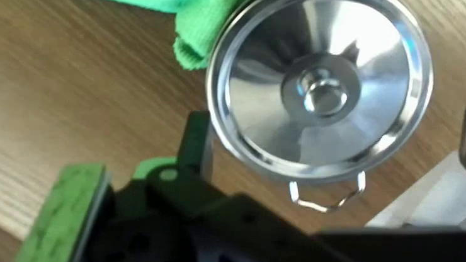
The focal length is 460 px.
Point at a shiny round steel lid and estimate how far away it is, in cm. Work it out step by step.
Pixel: (320, 67)
Edge pixels: (207, 76), (432, 76)
Apparent span = 432 - 207 = 225 px
Real span: about 9.2 cm
Depth = focal length * real span / apparent span = 460 * 9.2 / 225 = 18.8 cm
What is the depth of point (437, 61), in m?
0.23
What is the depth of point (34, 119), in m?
0.23
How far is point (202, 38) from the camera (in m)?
0.20
